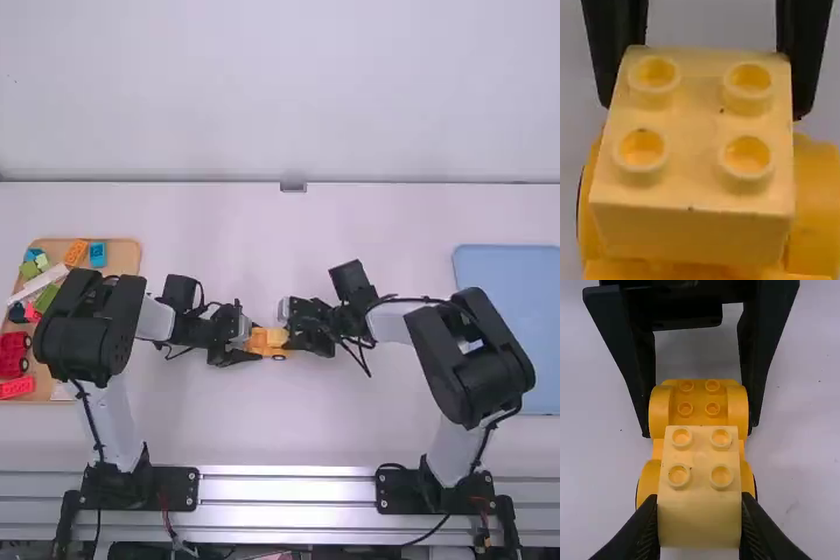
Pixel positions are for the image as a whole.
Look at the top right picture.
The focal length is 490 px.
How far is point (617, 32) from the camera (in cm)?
9.3
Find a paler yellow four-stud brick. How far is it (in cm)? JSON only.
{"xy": [694, 235], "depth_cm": 8.2}
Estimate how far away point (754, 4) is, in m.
0.197
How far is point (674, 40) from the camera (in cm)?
18.2
